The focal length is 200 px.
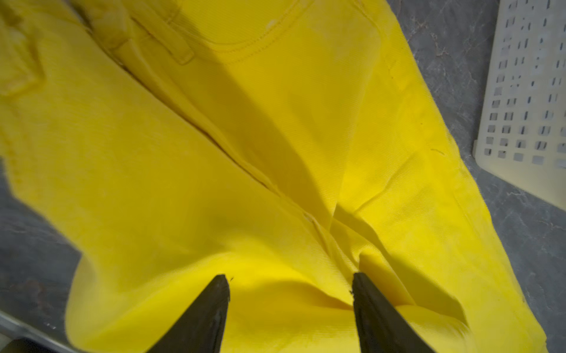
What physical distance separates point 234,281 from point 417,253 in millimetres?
201

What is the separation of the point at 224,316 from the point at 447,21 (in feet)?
0.895

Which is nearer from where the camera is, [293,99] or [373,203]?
[293,99]

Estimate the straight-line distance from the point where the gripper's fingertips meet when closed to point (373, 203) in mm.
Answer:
134

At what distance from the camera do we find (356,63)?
159 millimetres

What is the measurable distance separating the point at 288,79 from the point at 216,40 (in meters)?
0.054

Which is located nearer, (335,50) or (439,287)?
(335,50)

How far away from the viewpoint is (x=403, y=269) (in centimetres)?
22.0

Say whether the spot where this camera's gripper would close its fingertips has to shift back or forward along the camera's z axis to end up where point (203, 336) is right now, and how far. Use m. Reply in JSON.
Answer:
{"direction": "back", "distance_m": 0.024}

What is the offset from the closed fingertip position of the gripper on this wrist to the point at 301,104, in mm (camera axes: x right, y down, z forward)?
(13, -101, 59)

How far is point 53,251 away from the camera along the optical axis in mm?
158

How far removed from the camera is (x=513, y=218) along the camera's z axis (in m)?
0.244

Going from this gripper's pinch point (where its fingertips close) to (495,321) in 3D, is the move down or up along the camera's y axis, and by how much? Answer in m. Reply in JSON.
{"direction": "down", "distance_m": 0.145}

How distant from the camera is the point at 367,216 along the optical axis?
0.644 ft

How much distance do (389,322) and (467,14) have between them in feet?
0.833

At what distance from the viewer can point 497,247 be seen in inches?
9.77

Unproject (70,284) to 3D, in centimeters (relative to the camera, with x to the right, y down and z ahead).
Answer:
(-18.0, 8.8, 16.6)

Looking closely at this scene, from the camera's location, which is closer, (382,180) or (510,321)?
(382,180)

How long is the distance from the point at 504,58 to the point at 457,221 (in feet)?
0.515

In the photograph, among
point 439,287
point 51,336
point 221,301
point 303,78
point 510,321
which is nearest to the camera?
point 221,301

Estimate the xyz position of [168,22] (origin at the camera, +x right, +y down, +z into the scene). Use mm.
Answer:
(-75, -91, 127)

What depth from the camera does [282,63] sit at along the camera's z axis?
147 mm

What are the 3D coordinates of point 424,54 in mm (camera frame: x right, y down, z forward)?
(128, -103, 180)

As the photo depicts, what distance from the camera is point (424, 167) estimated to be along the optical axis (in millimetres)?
202

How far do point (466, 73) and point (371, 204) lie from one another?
0.152m

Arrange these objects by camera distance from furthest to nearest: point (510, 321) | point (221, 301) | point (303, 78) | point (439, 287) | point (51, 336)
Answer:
point (510, 321) > point (439, 287) > point (51, 336) > point (303, 78) > point (221, 301)

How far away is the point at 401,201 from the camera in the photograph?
7.94 inches
